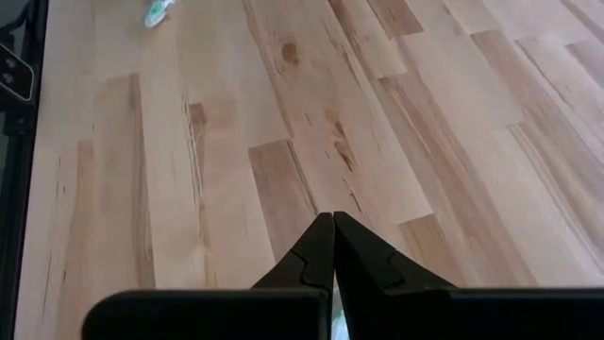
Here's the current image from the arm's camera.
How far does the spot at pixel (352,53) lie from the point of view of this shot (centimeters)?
32.6 centimeters or so.
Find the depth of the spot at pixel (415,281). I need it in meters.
Approximately 0.059 meters.
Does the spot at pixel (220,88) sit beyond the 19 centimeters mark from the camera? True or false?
true
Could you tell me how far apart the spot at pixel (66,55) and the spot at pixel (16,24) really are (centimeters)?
Estimated: 7.2 centimeters.
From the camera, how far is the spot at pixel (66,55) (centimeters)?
Maybe 32.1 centimeters.
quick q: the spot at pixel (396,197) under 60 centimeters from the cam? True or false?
true
